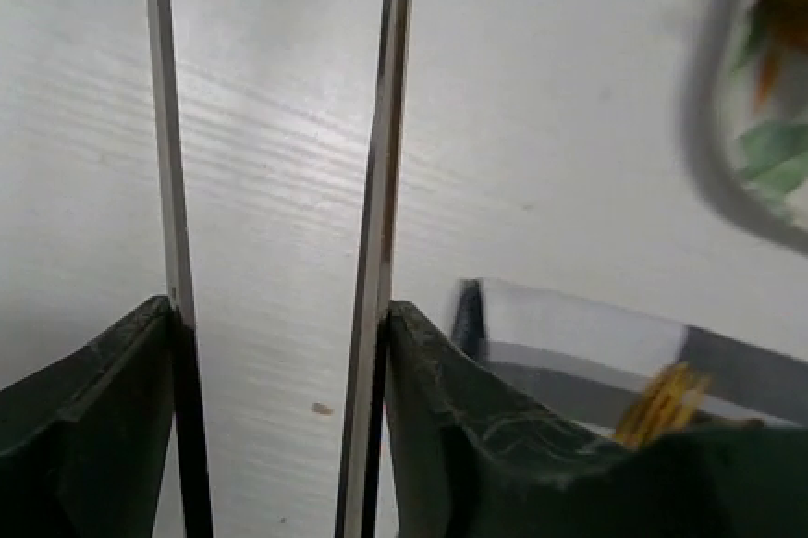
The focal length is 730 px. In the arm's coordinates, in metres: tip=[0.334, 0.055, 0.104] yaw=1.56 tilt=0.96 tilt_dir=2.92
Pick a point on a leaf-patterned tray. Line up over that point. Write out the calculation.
Leaf-patterned tray: pixel (807, 135)
Going straight down, the gripper lands at: (217, 297)
Offset right in the image ≈ 0.230 m
Offset up in the image ≈ 0.060 m
Image right, in the arm's axes = (cos(yaw), sin(yaw)) = (cos(1.56), sin(1.56)) = (0.011, 1.000)
Image up, in the arm's axes = (-sin(yaw), cos(yaw)) = (-1.000, 0.011)
Move = offset right × image right + offset up × image up = 0.230 × (0.011, 1.000) + 0.060 × (-1.000, 0.011) = (-0.057, 0.231) m
New position = tip + move = (0.334, 0.055) + (-0.057, 0.231) = (0.277, 0.286) m
Distance to move = √((-0.057)² + 0.231²) = 0.238 m
Already lined up (within 0.02 m)? 0.238 ≥ 0.02, so no
